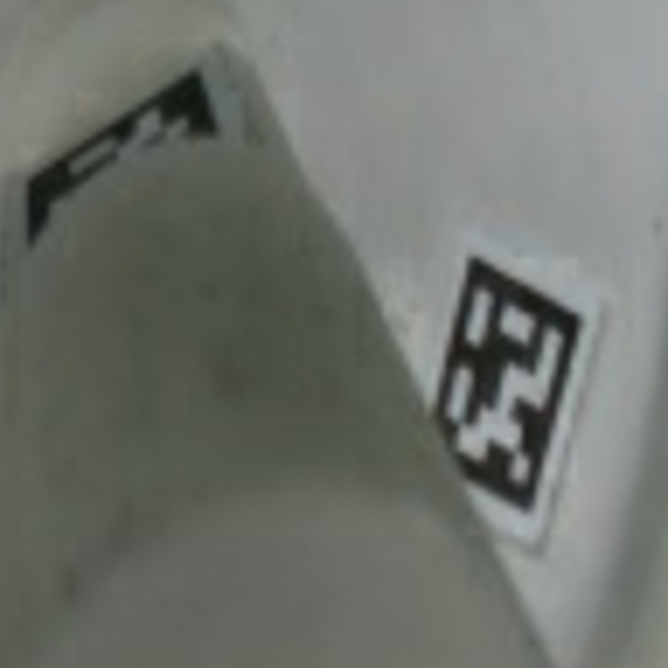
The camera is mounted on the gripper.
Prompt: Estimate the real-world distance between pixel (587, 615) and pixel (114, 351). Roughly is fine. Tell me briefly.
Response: Somewhere around 132 millimetres.

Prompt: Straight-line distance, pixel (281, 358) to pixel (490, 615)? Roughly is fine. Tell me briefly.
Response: approx 16 millimetres

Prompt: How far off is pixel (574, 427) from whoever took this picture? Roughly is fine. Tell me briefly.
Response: Estimated at 185 millimetres.

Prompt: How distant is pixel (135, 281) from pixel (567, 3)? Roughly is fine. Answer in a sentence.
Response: It's about 107 millimetres.

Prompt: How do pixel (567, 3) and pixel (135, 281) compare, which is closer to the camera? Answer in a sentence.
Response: Pixel (135, 281) is closer.

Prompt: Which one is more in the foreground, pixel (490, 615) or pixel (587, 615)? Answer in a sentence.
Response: The nearer one is pixel (490, 615).

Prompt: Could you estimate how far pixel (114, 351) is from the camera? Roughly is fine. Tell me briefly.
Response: 75 millimetres.

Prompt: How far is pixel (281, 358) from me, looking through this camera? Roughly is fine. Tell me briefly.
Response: Looks like 72 millimetres.

